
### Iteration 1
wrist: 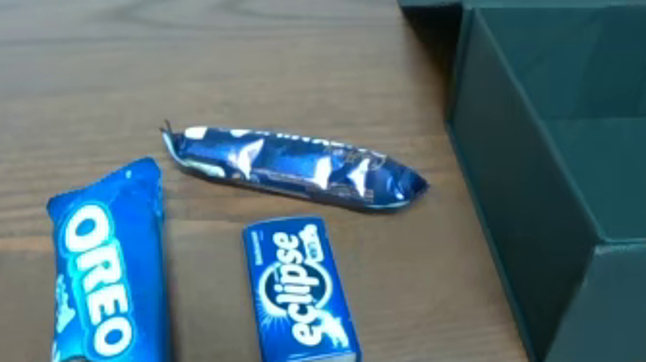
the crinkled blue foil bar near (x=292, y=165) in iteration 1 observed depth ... 0.33 m

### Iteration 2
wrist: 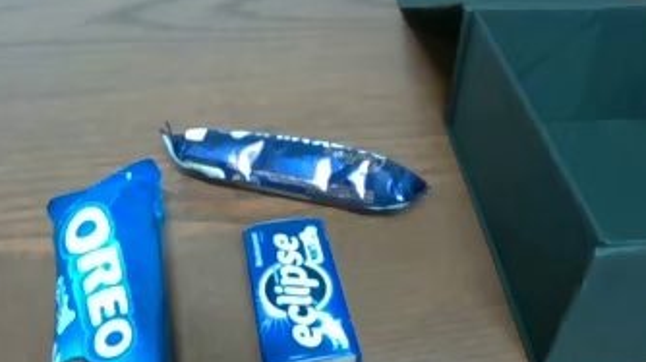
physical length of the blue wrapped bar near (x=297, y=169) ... 0.14 m
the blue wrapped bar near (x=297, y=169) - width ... 0.03 m
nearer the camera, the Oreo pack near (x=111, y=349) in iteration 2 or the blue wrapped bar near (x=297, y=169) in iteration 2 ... the Oreo pack
